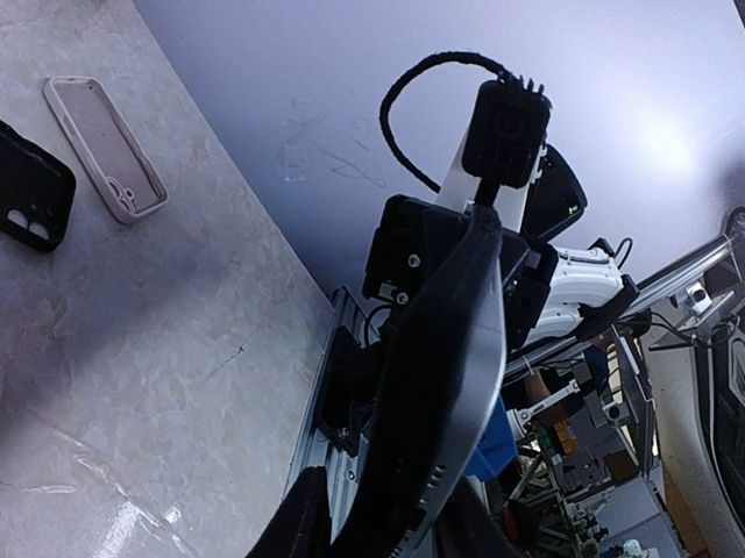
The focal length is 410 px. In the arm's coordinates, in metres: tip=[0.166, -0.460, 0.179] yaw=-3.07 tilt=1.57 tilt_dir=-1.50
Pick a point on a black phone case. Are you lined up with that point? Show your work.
Black phone case: at (37, 183)
Where the gripper would land if it went straight down: (80, 552)
Gap right in the picture ≈ -0.167 m
Gap up in the picture ≈ 0.152 m
Picture right, in the arm's axes = (cos(yaw), sin(yaw)) = (cos(-3.07), sin(-3.07)) = (-0.997, -0.072)
Picture up, in the arm's axes = (-sin(yaw), cos(yaw)) = (0.072, -0.997)
Move = gap right × picture right + gap up × picture up = -0.167 × (-0.997, -0.072) + 0.152 × (0.072, -0.997) = (0.177, -0.140) m
New position = tip + move = (0.166, -0.460) + (0.177, -0.140) = (0.343, -0.600) m
Length of the move = √(0.177² + (-0.140)²) = 0.226 m
Lined up (within 0.02 m)? 0.226 ≥ 0.02, so no
